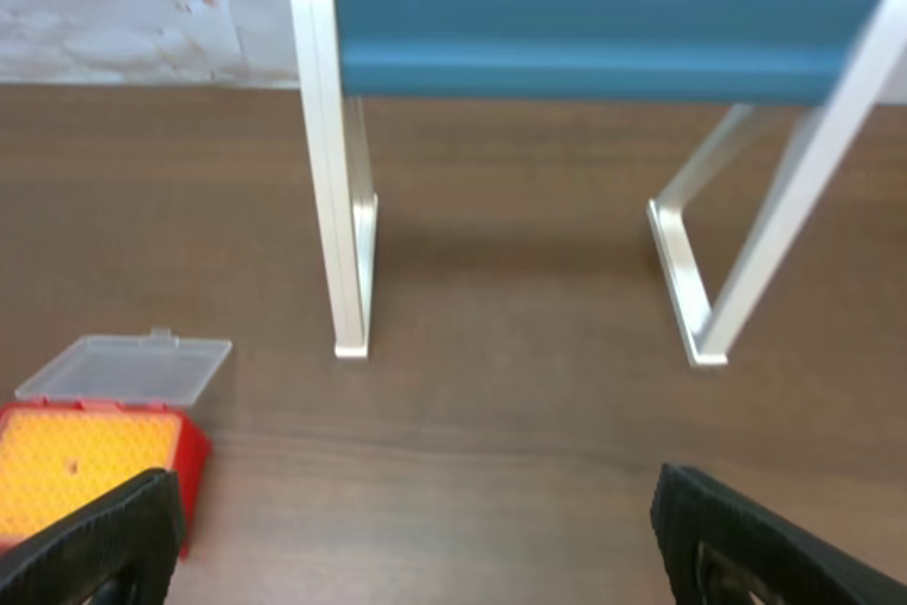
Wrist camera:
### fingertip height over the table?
11.9 inches

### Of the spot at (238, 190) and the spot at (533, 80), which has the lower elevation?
The spot at (238, 190)

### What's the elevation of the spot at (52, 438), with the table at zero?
2.4 inches

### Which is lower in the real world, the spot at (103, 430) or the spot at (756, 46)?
The spot at (103, 430)

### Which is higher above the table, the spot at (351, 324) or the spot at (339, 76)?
The spot at (339, 76)

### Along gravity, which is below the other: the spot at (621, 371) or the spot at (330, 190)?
The spot at (621, 371)

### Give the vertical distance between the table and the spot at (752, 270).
4.0 inches

